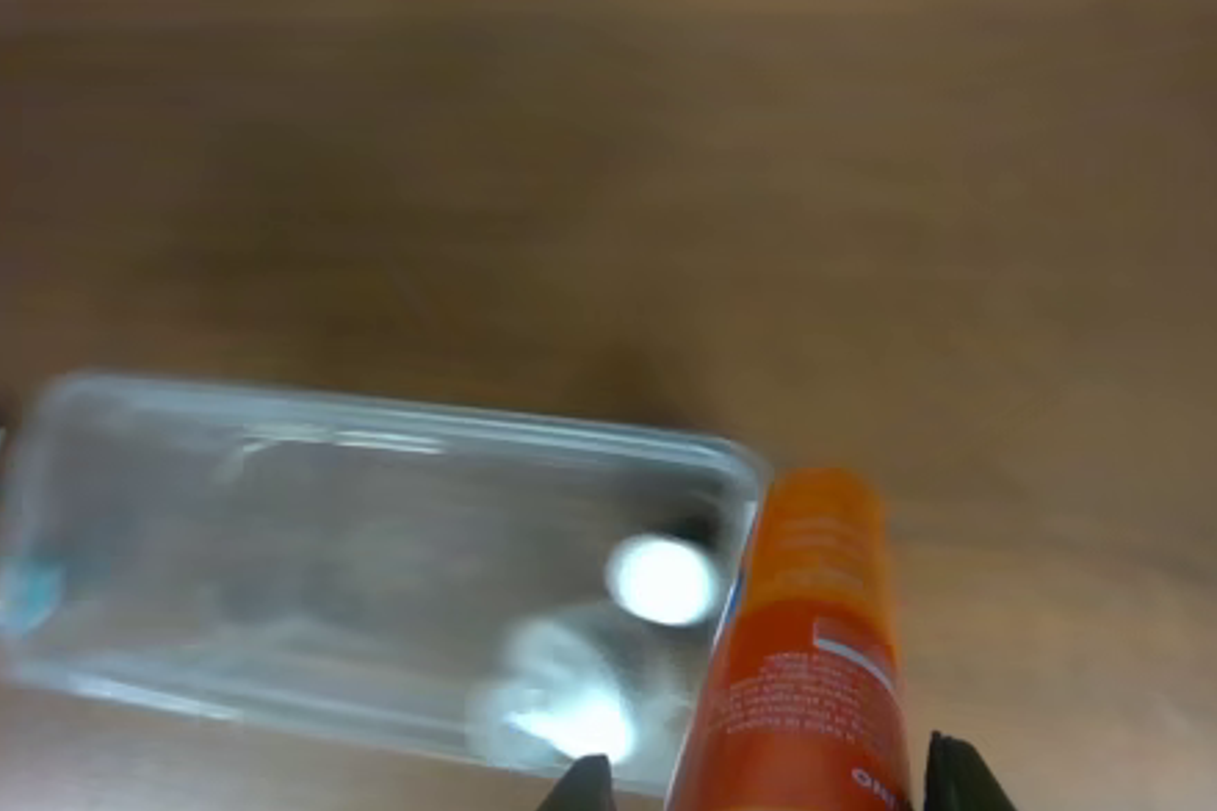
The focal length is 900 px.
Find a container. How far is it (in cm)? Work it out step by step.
Position in the image: (302, 560)
Opposite edges: (340, 736), (398, 404)
Apparent size = √((398 - 340)² + (736 - 404)²) = 337 px
Actual size ≈ 17.2 cm
Distance = focal length × actual size / apparent size = 900 × 17.2 / 337 = 45.9 cm
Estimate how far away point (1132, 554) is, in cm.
40.3
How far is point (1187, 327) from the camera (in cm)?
41.0
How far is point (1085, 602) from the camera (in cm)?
40.4
